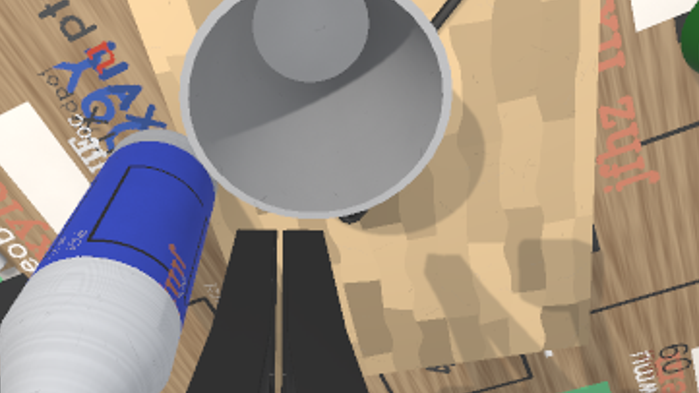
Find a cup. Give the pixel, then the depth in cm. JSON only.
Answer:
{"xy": [316, 91], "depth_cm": 26.9}

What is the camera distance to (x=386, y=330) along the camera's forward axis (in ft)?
1.253

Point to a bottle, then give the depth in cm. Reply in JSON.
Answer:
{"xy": [95, 324], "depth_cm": 17.6}

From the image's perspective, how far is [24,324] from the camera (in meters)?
0.175

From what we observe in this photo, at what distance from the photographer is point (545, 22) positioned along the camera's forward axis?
0.904 ft

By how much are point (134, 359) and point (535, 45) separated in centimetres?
23.3

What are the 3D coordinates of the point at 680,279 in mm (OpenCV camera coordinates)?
(205, 51, 377)

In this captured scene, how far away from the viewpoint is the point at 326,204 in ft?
0.671

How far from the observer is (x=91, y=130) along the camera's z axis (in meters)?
0.287

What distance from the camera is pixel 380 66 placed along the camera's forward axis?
244 mm

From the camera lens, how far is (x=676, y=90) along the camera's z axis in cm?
30.4

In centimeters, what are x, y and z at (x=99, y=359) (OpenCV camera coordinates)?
(-8.3, 5.3, 17.3)

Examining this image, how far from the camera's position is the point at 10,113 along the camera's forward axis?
0.277 m
